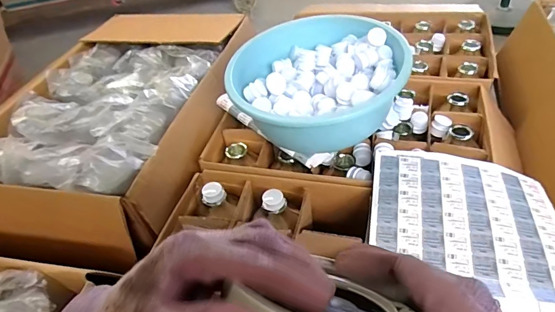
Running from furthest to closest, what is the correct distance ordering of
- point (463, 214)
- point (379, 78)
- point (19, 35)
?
point (19, 35) → point (379, 78) → point (463, 214)

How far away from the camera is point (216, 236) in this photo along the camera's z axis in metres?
0.242

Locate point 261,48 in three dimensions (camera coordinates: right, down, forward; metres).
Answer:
(-0.035, -0.245, 0.898)

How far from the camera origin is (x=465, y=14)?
1.124m

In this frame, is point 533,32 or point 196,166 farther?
point 533,32

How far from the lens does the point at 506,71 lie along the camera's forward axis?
0.979 meters

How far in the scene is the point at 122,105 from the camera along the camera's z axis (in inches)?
35.22

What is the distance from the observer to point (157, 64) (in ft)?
3.445

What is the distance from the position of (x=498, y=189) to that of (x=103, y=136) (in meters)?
0.747

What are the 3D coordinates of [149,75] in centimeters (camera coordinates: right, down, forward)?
(-32.7, -20.5, 102.2)

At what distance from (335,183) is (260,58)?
13.64 inches

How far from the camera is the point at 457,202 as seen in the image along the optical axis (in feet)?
2.146

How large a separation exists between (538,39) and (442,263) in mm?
657

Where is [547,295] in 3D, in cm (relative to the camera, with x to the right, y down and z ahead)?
(37.0, 19.1, 52.9)

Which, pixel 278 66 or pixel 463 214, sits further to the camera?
pixel 278 66

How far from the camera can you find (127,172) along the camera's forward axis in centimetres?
74.9

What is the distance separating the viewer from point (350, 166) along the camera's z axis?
2.586ft

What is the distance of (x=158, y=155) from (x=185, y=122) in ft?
0.376

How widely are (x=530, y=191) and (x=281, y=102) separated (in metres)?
0.473

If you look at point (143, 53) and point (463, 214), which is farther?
point (143, 53)

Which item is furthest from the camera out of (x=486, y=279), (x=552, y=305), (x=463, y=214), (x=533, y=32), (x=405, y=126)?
(x=533, y=32)

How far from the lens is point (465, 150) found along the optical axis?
76.1 centimetres

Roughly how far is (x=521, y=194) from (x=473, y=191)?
80 mm
